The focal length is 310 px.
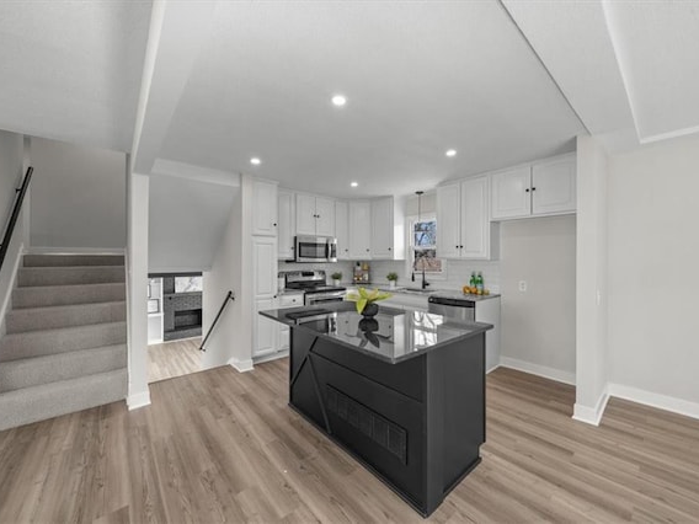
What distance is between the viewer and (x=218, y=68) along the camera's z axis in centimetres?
177

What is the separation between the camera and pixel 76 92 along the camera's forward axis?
6.78ft

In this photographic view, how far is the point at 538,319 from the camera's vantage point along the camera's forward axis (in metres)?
3.76

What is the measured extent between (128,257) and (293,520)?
352 centimetres

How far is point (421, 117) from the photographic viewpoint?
2350mm

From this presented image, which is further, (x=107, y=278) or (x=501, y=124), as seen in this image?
(x=107, y=278)

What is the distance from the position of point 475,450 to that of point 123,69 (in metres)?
3.27

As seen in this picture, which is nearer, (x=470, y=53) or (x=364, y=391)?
(x=470, y=53)

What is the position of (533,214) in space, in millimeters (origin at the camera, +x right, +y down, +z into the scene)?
(2105, -540, 3454)

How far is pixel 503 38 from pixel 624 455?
2.85 m

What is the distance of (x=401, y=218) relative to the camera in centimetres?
528

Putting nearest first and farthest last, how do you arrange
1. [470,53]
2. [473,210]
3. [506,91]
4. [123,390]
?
[470,53]
[506,91]
[123,390]
[473,210]

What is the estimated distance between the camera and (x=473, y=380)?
2104mm

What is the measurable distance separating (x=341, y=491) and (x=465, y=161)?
326 centimetres

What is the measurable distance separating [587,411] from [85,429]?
430cm

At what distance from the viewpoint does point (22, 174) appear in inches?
153

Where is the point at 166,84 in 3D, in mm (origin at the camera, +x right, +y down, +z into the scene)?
(-929, -908, 1603)

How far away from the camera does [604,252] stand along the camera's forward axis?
3006 millimetres

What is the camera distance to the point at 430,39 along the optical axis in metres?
1.51

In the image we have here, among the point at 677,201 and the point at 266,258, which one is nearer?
the point at 677,201

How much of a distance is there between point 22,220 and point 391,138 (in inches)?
192

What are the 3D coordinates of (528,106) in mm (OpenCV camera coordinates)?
(1282, -1110, 2162)

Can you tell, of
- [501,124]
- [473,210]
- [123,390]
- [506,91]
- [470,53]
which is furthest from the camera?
[473,210]
